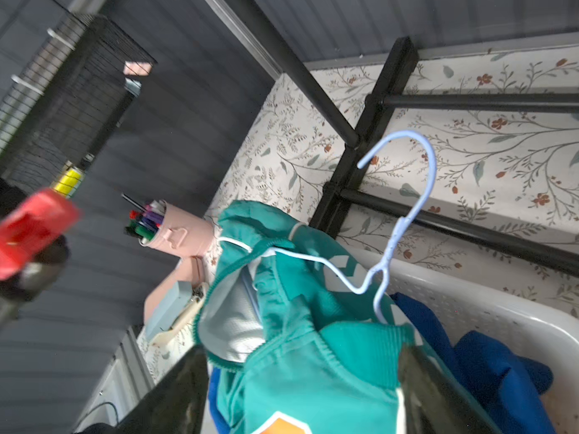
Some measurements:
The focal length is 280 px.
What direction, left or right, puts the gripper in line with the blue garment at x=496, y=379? Right.
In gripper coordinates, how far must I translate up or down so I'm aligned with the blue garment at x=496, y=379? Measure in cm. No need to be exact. Down by 9 cm.
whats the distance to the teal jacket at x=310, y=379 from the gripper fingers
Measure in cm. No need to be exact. 10 cm.
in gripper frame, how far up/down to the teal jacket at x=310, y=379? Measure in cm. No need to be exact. Down by 8 cm.
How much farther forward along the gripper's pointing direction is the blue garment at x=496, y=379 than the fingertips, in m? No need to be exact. 0.05 m.
